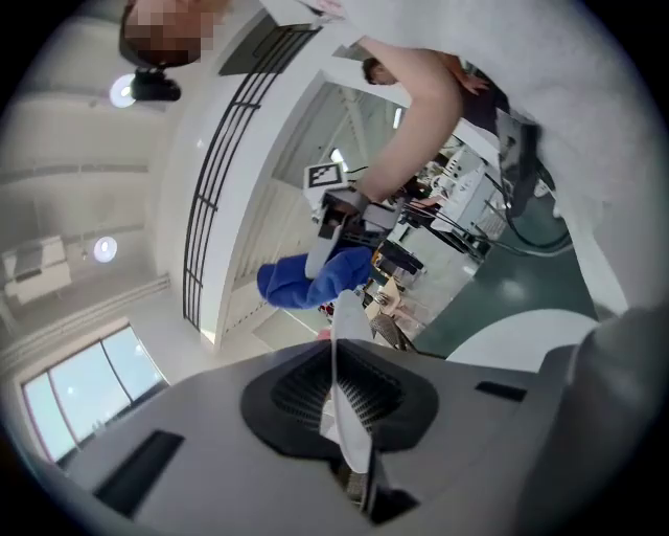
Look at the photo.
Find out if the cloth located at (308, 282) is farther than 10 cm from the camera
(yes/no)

yes

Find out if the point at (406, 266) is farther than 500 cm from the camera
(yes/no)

no

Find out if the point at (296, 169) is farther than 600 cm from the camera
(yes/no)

no

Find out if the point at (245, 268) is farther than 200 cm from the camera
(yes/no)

yes

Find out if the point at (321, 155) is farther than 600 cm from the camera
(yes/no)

no

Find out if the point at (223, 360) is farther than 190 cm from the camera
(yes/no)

yes

